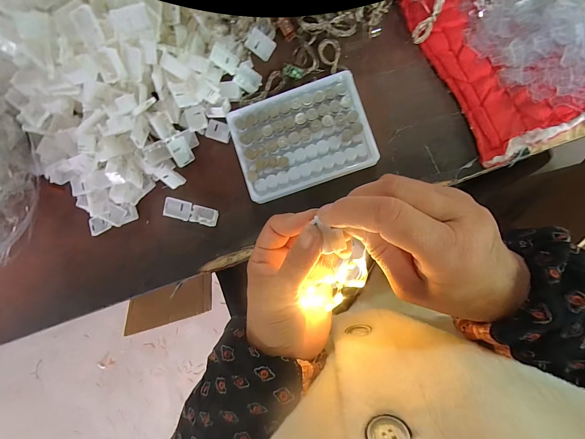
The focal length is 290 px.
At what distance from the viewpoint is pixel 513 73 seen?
0.282 meters

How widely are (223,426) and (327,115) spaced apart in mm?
277

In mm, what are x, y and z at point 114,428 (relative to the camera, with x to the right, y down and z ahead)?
(-657, 772, 1060)

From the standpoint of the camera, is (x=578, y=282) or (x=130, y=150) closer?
(x=578, y=282)

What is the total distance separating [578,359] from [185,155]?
354 millimetres

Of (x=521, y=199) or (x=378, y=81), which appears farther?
(x=521, y=199)

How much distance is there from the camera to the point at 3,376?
3.699 feet

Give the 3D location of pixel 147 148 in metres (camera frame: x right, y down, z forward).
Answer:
(-0.148, -0.072, 0.293)

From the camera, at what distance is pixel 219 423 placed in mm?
216

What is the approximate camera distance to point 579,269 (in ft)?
0.588

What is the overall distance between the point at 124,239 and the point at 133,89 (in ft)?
0.517

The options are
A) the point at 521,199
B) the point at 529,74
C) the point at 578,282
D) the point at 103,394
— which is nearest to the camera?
the point at 578,282

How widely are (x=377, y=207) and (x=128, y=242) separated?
286 millimetres

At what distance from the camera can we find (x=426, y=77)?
0.295 m

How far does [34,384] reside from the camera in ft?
3.788

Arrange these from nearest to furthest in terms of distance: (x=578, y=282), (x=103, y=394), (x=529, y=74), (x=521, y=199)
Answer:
(x=578, y=282), (x=529, y=74), (x=521, y=199), (x=103, y=394)

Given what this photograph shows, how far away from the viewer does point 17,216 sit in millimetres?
303

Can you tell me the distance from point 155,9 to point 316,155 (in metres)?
0.193

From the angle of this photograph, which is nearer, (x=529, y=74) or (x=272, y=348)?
(x=272, y=348)

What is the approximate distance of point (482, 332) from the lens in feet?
0.611

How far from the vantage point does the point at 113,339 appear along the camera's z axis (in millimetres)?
1081

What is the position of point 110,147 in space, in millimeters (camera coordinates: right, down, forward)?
(-181, -71, 284)

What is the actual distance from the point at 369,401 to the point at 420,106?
27.0 cm
